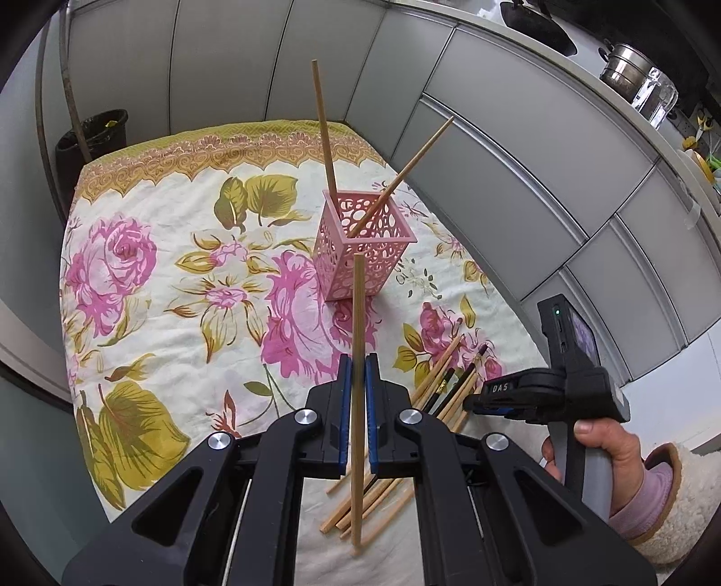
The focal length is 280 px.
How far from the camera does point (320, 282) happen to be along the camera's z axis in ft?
1.056

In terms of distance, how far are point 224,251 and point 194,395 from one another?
6.79 inches

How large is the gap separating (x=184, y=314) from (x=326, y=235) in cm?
17.3

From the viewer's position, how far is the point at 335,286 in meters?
0.294

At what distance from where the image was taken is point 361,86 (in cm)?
99.5

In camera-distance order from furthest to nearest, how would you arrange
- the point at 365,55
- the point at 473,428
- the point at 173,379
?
the point at 365,55
the point at 473,428
the point at 173,379

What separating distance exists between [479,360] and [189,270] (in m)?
0.372

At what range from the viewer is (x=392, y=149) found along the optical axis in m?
1.014

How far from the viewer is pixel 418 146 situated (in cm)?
90.4

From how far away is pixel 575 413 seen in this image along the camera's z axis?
0.135m

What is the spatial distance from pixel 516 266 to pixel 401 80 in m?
0.804

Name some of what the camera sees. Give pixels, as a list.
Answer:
- black bin (97, 131)
- light wooden chopstick (358, 307)
- pink perforated holder (370, 255)

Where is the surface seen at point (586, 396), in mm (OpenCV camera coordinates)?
(149, 67, 129)

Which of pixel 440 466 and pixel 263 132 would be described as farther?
pixel 263 132

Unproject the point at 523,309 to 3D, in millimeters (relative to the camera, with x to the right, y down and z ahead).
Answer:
(520, 45, 781)

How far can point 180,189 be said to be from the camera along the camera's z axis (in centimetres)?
32.6

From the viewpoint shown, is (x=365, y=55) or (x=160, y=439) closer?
(x=160, y=439)

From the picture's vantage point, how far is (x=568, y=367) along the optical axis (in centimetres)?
15.6
